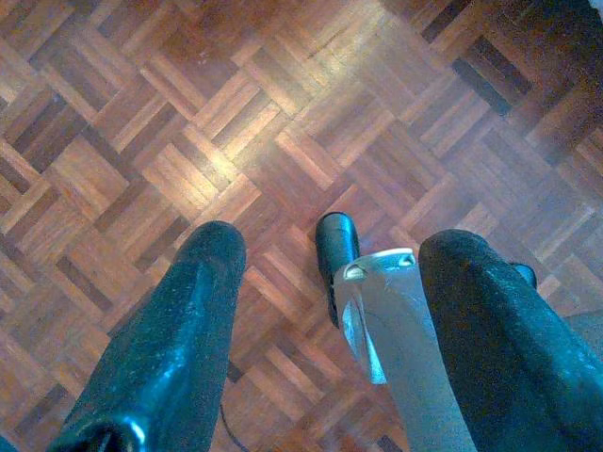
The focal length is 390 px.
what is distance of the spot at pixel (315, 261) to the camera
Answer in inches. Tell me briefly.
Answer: About 26.2 inches from the camera.
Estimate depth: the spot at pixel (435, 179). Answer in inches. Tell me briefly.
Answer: 25.7 inches or so.
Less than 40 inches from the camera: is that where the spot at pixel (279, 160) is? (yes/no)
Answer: yes
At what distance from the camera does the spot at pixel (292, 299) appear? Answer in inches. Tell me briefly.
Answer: Maybe 26.4 inches.
